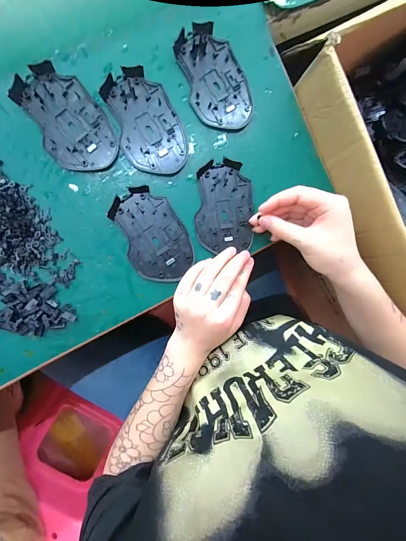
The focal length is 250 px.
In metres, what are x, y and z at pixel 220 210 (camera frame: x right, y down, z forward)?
(0.022, -0.074, 0.305)

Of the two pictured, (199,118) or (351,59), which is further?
(351,59)

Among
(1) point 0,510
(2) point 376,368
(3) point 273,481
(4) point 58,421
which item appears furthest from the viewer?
(4) point 58,421

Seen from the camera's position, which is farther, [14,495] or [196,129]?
[14,495]

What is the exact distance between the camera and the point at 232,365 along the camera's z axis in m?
0.338

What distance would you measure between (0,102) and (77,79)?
8.4cm

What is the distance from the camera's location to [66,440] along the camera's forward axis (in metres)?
1.062

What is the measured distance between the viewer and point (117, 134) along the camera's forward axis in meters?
0.280

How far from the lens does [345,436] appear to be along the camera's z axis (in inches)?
7.36

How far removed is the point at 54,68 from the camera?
26.3 cm

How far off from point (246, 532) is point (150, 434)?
18.9 centimetres

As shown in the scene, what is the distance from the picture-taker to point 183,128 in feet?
0.957

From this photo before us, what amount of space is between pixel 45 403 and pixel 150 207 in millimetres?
840

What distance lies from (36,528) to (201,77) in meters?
0.873

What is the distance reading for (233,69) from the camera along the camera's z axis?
29.5 cm

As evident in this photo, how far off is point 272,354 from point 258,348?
0.020 meters

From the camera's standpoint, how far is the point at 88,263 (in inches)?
11.36

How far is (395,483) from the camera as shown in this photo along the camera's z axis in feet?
0.504

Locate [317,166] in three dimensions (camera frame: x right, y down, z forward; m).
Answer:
(0.149, -0.135, 0.321)

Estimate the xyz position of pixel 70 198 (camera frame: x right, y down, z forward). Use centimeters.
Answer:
(-15.1, -8.2, 28.1)

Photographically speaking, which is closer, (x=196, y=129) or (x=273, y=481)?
(x=273, y=481)

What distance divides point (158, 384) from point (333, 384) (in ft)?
0.691

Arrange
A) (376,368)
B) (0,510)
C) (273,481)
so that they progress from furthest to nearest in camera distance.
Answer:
(0,510)
(376,368)
(273,481)
